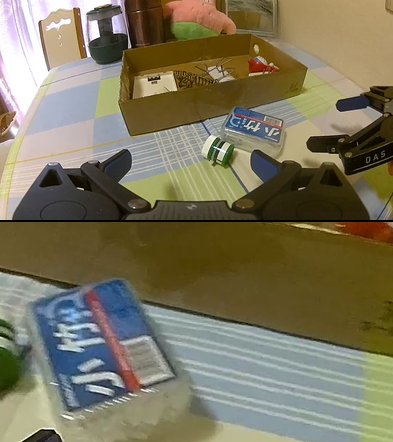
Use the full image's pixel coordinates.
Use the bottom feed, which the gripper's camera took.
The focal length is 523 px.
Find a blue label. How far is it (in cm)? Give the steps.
Position in the image: (104, 355)
Opposite edges: (49, 360), (148, 323)
Apparent size = √((148 - 49)² + (360 - 323)²) = 106 px
Physical size ≈ 4.7 cm
Distance = focal length · physical size / apparent size = 523 · 4.7 / 106 = 23.2 cm
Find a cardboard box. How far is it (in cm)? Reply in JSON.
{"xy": [205, 274], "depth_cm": 26.2}
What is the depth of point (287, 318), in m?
0.27
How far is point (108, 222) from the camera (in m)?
0.26
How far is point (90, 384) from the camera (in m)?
0.20
